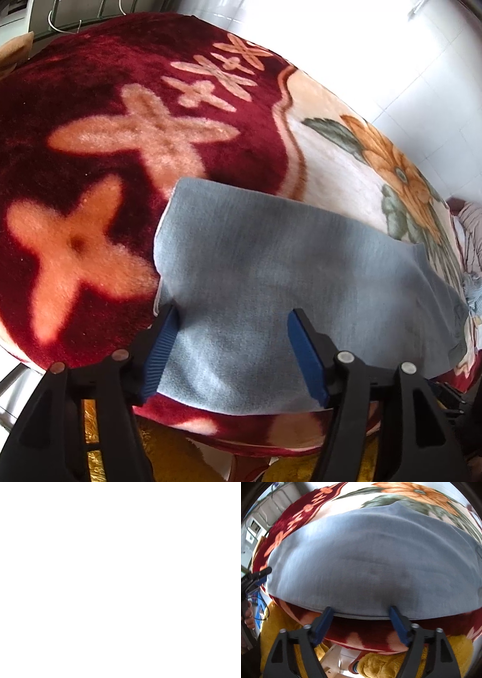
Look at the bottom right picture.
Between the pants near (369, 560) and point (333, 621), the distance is 10 centimetres.
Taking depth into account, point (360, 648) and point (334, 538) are 20 centimetres apart.
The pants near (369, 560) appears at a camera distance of 12 centimetres.
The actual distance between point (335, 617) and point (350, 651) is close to 46 centimetres.
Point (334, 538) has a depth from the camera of 13 centimetres.
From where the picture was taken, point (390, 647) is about 12 centimetres away.
